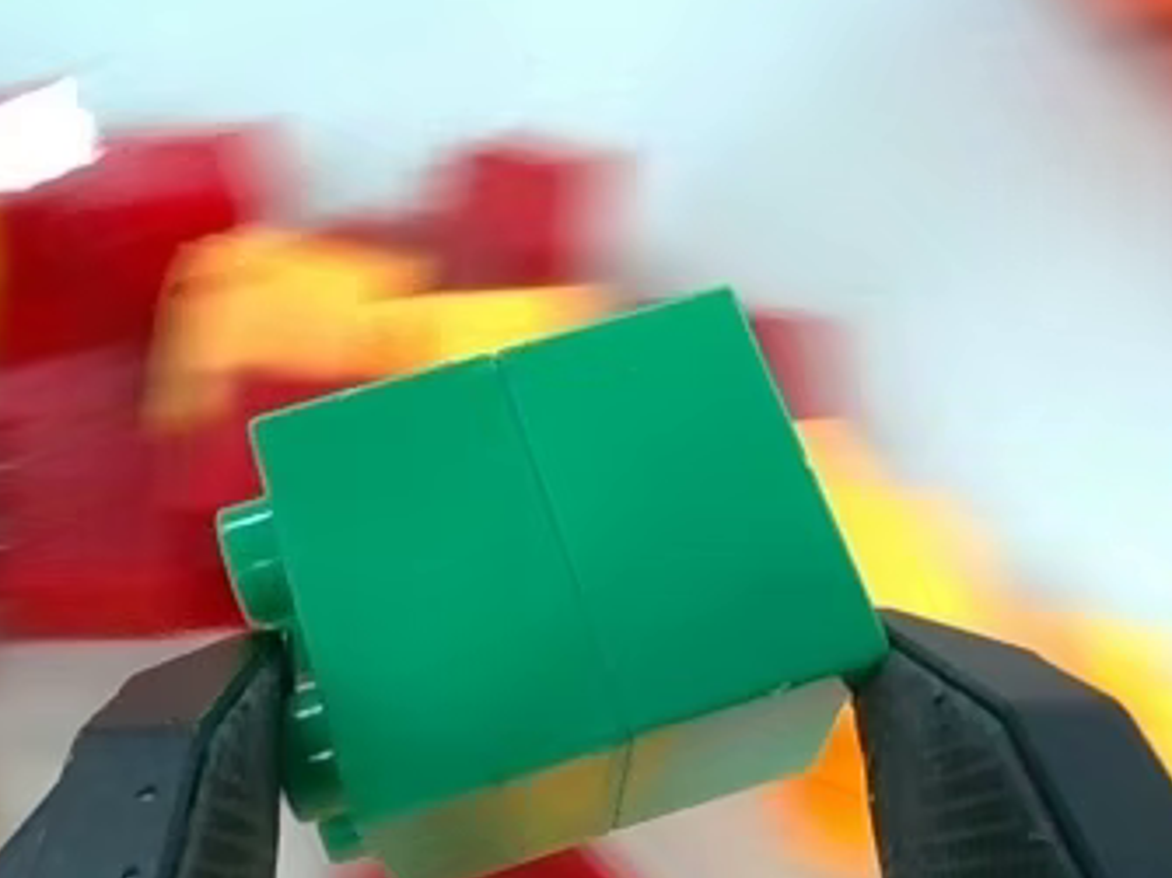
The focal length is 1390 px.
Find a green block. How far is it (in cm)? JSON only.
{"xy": [540, 571], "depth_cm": 9.6}
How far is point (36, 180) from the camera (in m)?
0.22
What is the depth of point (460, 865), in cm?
10.7
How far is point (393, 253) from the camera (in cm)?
23.2
